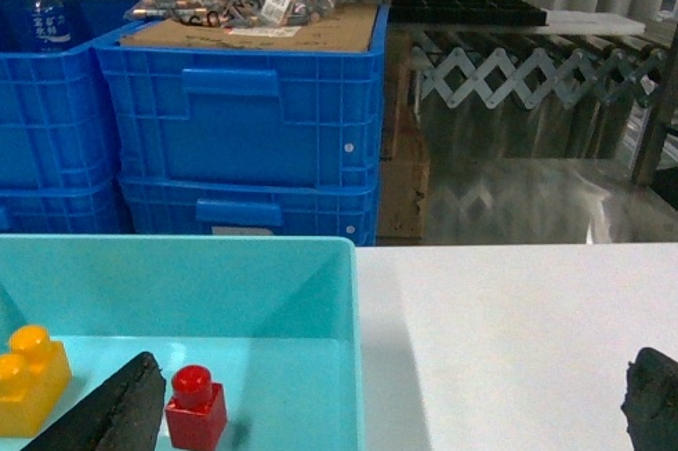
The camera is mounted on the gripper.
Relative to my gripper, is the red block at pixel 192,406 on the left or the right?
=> left
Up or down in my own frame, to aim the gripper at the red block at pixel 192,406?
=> down
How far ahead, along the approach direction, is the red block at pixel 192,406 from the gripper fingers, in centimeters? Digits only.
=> 17.9
